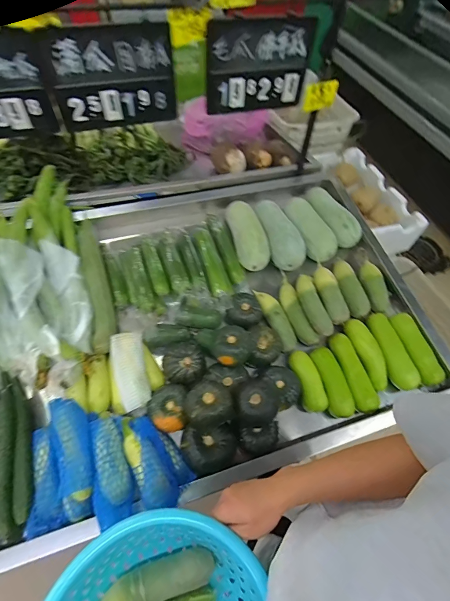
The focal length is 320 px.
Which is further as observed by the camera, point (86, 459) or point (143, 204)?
point (143, 204)

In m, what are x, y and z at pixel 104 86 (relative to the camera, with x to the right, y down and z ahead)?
(-0.298, -0.527, 0.785)

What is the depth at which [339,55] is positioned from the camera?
7.458 ft

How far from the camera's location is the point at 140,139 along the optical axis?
4.734ft

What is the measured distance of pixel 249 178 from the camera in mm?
1141

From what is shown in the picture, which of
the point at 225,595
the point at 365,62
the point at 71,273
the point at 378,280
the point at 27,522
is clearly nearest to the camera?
the point at 225,595

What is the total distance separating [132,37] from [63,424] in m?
0.884

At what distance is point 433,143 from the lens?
78.98 inches

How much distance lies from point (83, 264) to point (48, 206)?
220 mm

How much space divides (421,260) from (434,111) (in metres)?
0.970

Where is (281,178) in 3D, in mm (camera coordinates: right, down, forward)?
(206, -442, 1153)

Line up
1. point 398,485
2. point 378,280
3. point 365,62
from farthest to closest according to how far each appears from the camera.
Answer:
1. point 365,62
2. point 378,280
3. point 398,485

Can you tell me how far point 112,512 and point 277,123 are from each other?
1613 millimetres

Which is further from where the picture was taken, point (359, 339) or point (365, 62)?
point (365, 62)

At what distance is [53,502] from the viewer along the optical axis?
2.194 ft

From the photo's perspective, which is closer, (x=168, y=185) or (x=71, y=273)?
(x=71, y=273)

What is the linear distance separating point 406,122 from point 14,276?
2.477 metres

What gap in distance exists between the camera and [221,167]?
121.2cm

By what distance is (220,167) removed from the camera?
1.215m

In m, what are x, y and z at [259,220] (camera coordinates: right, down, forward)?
(0.112, -0.257, 1.024)

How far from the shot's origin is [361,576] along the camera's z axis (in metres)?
0.271

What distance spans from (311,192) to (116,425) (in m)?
0.963

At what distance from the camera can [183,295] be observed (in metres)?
0.876
